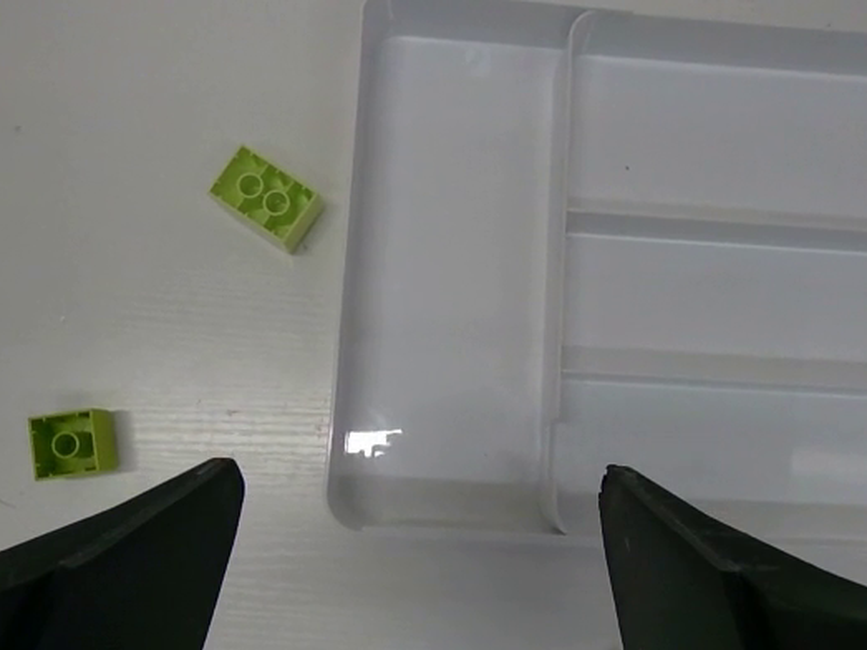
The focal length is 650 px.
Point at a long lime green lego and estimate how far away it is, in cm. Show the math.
Location: (261, 191)
Edge pixels: (226, 169), (309, 227)
Apparent span = sqrt((309 - 226)^2 + (227 - 169)^2) = 101 px
True span: about 5.0 cm
Depth = focal length * true span / apparent span = 650 * 5.0 / 101 = 32.2 cm
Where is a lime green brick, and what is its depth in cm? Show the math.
Location: (72, 443)
Edge pixels: (69, 411), (77, 475)
Apparent span = sqrt((77 - 69)^2 + (475 - 411)^2) = 64 px
True span: about 3.2 cm
Depth = focal length * true span / apparent span = 650 * 3.2 / 64 = 32.5 cm
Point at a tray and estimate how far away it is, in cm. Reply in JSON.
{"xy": [662, 247], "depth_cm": 35.2}
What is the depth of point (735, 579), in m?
0.081
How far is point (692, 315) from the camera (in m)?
0.350
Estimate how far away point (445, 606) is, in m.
0.338
